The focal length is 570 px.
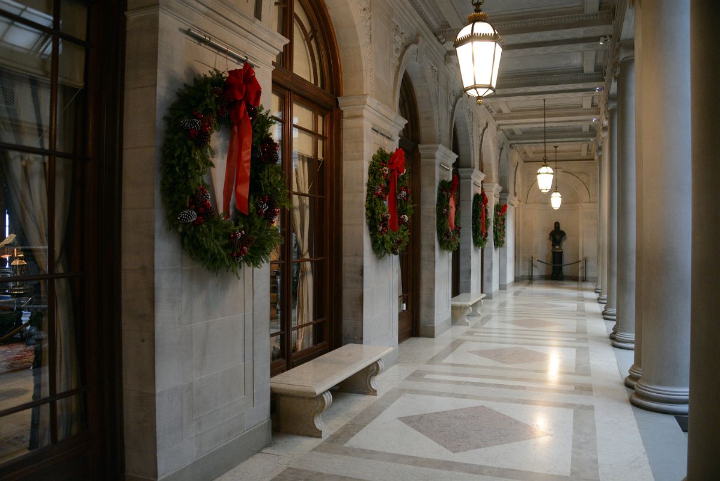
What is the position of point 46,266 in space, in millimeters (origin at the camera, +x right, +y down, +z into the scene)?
(-1835, 150, 3320)

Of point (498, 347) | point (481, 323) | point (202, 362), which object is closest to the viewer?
point (202, 362)

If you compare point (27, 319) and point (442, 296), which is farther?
point (442, 296)

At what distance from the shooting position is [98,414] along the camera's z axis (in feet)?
11.7

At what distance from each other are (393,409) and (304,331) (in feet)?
4.15

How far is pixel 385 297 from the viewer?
753 cm

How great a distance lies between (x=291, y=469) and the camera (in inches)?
165

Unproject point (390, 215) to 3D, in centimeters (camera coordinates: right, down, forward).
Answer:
(39, -32, 721)

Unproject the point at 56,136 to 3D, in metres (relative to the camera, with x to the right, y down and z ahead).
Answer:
(-1.81, -0.62, 3.38)

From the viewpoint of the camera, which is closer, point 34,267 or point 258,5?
point 34,267

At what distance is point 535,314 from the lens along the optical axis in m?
13.1

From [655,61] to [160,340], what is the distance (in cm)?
498

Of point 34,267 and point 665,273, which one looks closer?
point 34,267

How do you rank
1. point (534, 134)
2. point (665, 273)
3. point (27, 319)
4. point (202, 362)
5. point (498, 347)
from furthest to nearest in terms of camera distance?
point (534, 134), point (498, 347), point (665, 273), point (202, 362), point (27, 319)

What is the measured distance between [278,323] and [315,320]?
2.67 feet

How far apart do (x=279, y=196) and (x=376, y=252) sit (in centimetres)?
293

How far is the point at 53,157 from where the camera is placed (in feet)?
11.0

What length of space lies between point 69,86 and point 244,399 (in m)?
2.51

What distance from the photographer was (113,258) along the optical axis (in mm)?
3625

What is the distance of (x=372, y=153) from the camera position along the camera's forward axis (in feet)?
22.9

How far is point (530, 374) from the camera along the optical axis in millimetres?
7277

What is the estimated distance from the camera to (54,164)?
3.37 metres

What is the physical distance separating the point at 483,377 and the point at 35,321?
525cm
